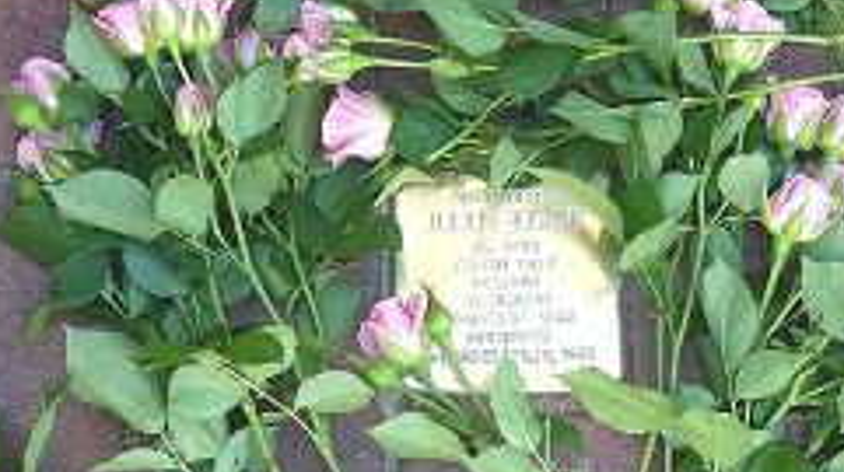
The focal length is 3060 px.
[request] Estimate the camera's range to the brass plaque located at <513, 281>. (in cm)
[reply] 135 centimeters
[request] Compute the depth of the red brick located at <12, 382> in camera coordinates. (in cm)
[reply] 134 centimeters
[request] i need the depth for the flower wreath
(in cm)
[reply] 131 centimeters
[request] What's the depth to point <695, 5>? (in cm)
[reply] 133 centimeters
[request] distance camera point <537, 204>
(in cm)
[reply] 135 centimeters
[request] distance the flower wreath located at <691, 208> and the red brick located at <12, 382>
(in cm)
[reply] 31 centimeters
[request] How far back from the lens is point <92, 187>? (in cm)
[reply] 128 centimeters
[request] how far away is point <264, 124> from the camera in this shot
(in cm)
[reply] 129 centimeters
